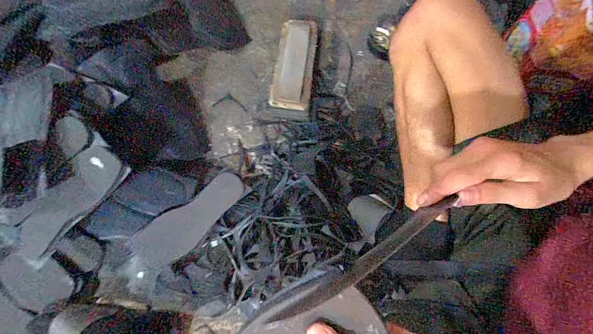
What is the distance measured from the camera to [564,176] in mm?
266

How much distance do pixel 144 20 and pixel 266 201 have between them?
51.4 cm

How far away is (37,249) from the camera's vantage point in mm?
527

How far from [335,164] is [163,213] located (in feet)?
1.22

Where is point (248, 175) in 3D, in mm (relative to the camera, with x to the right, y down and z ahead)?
(-107, 19, 628)

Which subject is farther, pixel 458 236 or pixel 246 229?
pixel 246 229

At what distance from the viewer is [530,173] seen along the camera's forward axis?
0.858 ft

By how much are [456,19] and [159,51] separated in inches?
24.10

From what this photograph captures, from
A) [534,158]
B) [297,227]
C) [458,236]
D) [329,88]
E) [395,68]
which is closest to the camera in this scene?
[534,158]

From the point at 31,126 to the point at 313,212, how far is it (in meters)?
0.52

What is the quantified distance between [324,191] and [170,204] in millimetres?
315

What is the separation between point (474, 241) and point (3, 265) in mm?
792

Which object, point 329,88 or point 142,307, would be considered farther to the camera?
point 329,88

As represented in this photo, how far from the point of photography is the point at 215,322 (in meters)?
0.55

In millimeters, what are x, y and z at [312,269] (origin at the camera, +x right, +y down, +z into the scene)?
(28, 185, 510)

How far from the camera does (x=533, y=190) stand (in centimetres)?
26.2

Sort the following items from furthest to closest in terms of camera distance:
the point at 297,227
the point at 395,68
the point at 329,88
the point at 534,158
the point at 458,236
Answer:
the point at 329,88 → the point at 297,227 → the point at 395,68 → the point at 458,236 → the point at 534,158

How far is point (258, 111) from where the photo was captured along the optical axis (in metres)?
0.67

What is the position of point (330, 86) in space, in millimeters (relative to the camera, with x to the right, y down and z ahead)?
(82, -194, 681)

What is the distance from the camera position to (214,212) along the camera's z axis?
584mm

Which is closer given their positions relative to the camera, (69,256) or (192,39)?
(69,256)

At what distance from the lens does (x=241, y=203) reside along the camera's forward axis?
1.929ft

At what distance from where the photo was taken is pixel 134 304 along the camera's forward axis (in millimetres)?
560
